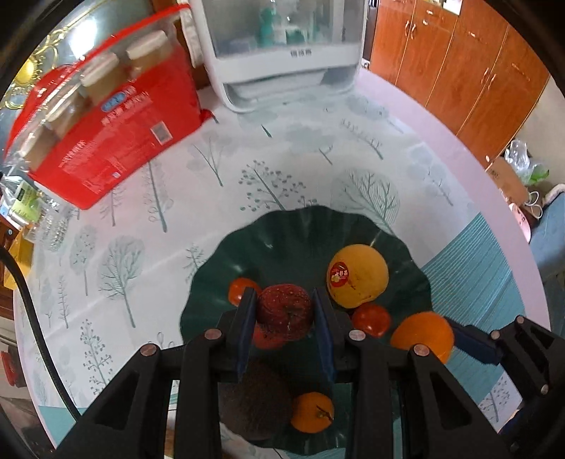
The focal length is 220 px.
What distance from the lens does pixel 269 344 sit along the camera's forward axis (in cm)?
16.2

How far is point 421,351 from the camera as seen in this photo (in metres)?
0.062

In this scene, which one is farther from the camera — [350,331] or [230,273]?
[230,273]

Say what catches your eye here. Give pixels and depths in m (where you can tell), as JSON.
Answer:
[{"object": "white appliance", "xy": [286, 53], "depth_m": 0.214}, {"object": "large orange", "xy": [422, 335], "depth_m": 0.096}, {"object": "red sticker", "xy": [339, 275], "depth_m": 0.166}, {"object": "dark brown fruit", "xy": [254, 403], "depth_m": 0.121}, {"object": "small mandarin", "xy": [313, 411], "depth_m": 0.133}, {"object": "clear bag", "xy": [117, 117]}]

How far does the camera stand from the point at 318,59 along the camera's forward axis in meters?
0.234

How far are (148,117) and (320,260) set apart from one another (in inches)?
11.51

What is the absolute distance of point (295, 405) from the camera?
0.141 meters

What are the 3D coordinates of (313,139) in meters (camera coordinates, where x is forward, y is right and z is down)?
(0.282, 0.045, -0.141)

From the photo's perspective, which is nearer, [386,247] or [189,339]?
[189,339]

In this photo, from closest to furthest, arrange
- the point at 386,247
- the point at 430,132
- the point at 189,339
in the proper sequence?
the point at 189,339, the point at 386,247, the point at 430,132

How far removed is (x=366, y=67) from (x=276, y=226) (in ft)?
7.489

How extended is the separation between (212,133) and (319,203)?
0.675ft

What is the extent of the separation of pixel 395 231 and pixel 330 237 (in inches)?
3.30

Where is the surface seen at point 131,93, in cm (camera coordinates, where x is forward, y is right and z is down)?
(17.5, -18.7, -18.2)

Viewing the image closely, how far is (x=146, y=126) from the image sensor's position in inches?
9.25

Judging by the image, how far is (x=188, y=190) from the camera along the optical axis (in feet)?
0.862

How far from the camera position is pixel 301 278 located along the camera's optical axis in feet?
0.670

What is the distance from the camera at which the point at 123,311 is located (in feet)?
0.676
